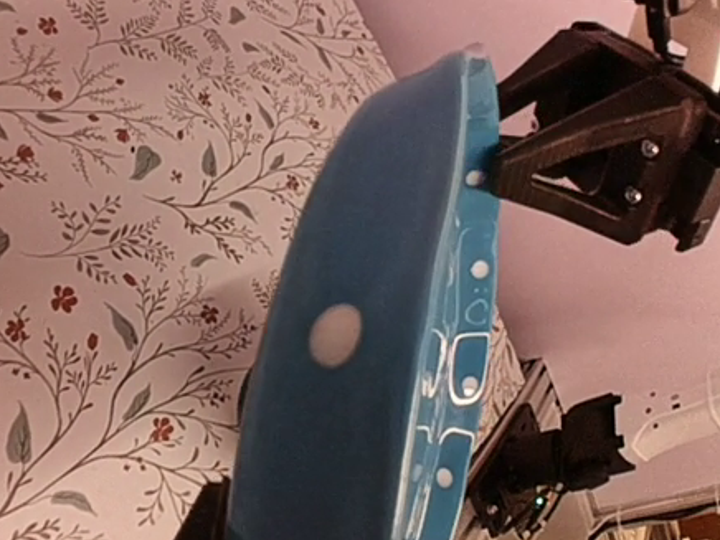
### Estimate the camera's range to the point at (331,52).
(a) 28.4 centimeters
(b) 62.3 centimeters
(b)

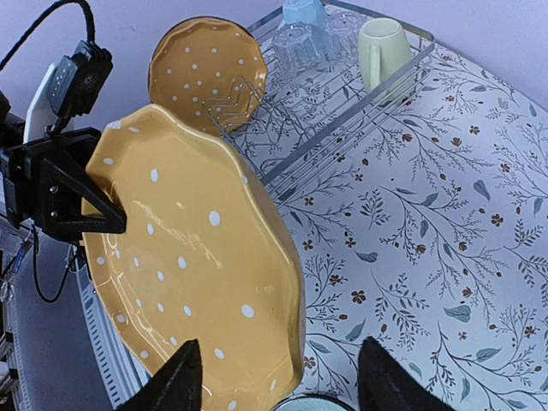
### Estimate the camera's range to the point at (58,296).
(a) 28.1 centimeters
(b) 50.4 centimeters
(b)

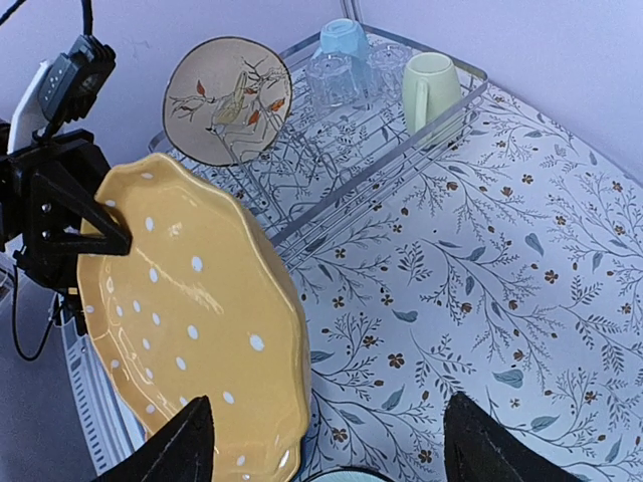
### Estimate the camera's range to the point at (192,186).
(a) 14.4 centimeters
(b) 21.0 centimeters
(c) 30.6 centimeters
(a)

